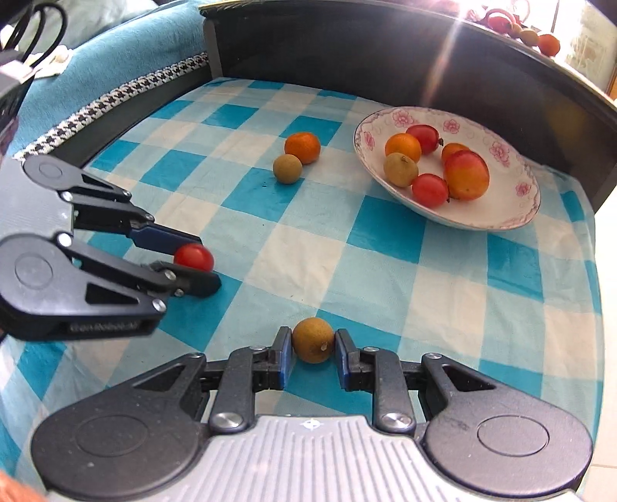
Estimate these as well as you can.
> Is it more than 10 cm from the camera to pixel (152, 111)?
yes
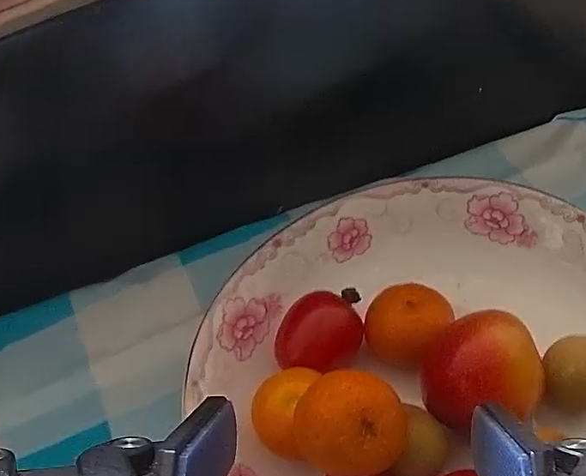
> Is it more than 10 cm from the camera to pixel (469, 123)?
yes
